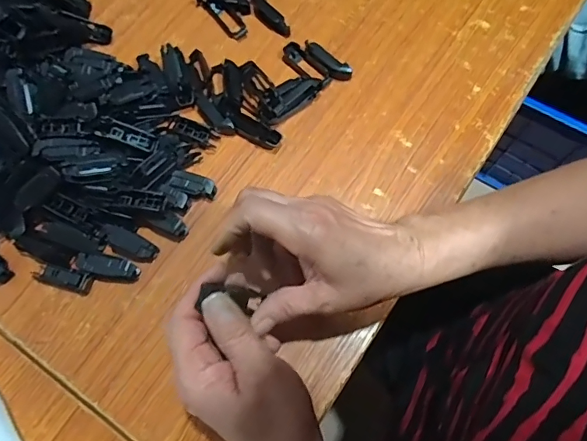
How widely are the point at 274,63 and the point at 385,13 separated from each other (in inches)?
4.96

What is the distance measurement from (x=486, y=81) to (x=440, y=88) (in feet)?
0.15

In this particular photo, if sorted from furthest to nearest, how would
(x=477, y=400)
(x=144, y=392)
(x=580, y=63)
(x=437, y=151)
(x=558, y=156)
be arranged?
(x=558, y=156) > (x=580, y=63) > (x=437, y=151) > (x=144, y=392) > (x=477, y=400)

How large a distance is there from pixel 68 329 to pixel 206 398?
6.84 inches

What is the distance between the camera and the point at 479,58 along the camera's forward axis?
435mm

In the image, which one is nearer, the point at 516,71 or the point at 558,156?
the point at 516,71

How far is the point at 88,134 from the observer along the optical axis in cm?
38.0

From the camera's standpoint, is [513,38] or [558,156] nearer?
[513,38]

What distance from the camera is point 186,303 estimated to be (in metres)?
0.29

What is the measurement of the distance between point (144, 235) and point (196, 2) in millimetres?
250

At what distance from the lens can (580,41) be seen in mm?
640

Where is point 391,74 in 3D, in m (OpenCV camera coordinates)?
(0.097, -0.144, 0.439)

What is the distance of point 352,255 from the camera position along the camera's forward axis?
11.19 inches

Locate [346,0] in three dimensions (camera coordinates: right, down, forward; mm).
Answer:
(56, -230, 469)

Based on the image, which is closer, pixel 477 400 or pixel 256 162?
pixel 477 400

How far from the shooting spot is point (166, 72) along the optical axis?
0.43 metres

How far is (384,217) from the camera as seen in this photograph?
1.286 feet

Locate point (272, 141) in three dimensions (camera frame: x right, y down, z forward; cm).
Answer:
(-1.9, -7.2, 41.0)

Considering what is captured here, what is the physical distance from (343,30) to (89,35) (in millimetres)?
250

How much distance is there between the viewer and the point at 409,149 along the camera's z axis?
410 millimetres

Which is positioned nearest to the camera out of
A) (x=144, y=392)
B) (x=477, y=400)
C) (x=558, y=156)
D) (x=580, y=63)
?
(x=477, y=400)

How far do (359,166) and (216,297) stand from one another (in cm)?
19.4

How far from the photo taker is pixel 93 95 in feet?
1.30
